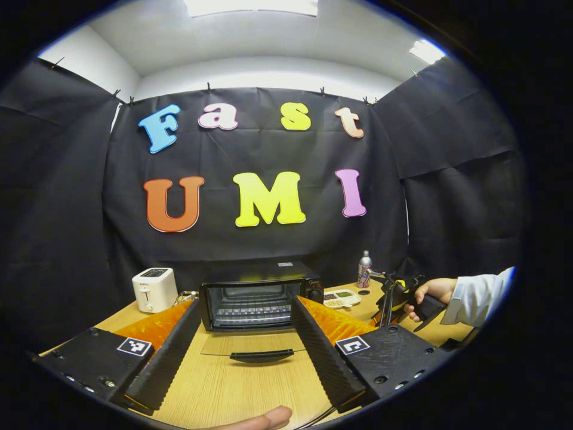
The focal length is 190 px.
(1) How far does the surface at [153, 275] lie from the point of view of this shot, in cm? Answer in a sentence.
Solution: The surface at [153, 275] sits about 50.1 cm away.
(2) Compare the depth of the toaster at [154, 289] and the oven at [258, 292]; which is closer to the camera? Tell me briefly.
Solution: the toaster
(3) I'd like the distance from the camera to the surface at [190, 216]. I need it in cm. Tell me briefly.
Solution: 76.8 cm from the camera.
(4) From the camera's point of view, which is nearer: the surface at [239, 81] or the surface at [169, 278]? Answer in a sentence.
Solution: The nearer one is the surface at [169, 278].
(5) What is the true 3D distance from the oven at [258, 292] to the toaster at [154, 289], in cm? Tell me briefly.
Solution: 35.1 cm or so.
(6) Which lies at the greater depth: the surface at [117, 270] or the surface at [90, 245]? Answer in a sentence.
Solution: The surface at [117, 270] is the farther one.
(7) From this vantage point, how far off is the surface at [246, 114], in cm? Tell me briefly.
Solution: Looks like 92.3 cm.
